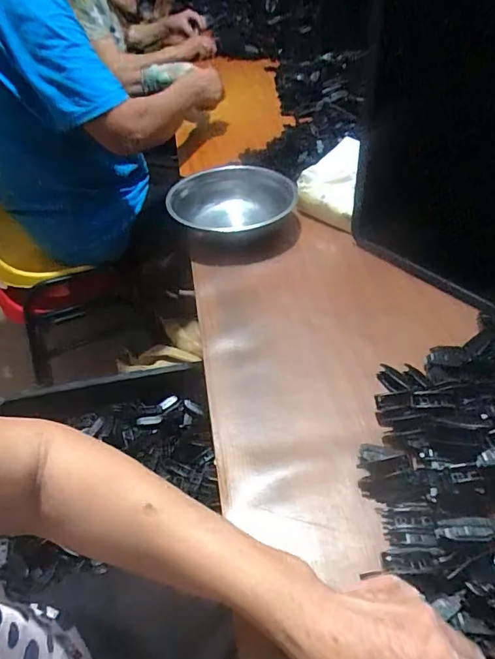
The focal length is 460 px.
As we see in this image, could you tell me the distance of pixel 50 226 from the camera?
1.017 meters

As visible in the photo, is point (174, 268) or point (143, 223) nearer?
point (143, 223)

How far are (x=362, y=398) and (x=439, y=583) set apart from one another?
19.4cm

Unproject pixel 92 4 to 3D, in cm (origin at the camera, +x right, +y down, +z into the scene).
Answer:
(-41.0, -86.1, 122.9)

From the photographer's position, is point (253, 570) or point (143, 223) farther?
point (143, 223)

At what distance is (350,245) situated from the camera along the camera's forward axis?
72.7cm

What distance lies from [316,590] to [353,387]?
0.255m

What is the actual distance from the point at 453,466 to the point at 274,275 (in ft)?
1.197

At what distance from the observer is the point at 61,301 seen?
1.209 metres

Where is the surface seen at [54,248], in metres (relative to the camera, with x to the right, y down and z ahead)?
(-0.436, -0.183, 1.049)

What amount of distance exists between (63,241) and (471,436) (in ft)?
3.008

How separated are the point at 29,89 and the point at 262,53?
1.140m

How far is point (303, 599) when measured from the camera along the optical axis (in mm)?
289

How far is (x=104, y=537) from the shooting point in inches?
12.28

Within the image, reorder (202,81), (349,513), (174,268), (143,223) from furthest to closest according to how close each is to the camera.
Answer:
(174,268), (143,223), (202,81), (349,513)

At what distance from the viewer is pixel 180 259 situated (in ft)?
4.241

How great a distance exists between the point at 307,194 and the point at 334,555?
0.565 metres

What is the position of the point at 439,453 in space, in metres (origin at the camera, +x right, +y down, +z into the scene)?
(0.179, 0.116, 0.433)

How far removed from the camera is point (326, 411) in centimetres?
49.7

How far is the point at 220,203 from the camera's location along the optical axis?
0.812 meters

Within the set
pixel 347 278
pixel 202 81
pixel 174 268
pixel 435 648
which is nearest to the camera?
pixel 435 648

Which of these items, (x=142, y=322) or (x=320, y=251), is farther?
(x=142, y=322)

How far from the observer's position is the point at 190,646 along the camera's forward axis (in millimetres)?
471
